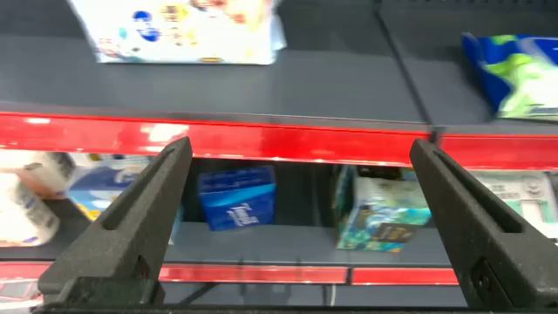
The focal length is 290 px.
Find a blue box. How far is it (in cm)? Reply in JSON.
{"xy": [237, 196], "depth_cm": 55.4}
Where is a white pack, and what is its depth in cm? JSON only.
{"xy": [179, 31], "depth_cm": 30.8}
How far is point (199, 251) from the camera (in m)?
0.614
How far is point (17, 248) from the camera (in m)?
0.612
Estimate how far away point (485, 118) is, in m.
0.306
